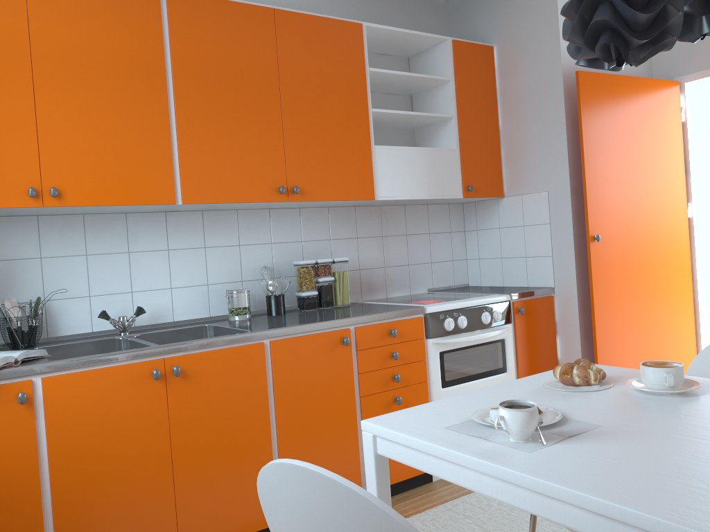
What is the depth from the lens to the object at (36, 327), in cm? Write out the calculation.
Opposite edges: (43, 308), (28, 347)
Actual span across the line of sight ≈ 16.9 cm
Span in pixels = √((43 − 28)² + (347 − 308)²) = 42 px
Focal length ≈ 610 px
Depth = focal length × actual span / span in pixels = 610 × 16.9 / 42 = 245.5 cm
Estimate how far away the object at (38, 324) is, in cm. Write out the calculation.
Opposite edges: (42, 307), (35, 346)
Actual span across the line of sight ≈ 16.2 cm
Span in pixels = √((42 − 35)² + (346 − 307)²) = 40 px
Depth = focal length × actual span / span in pixels = 610 × 16.2 / 40 = 247.1 cm
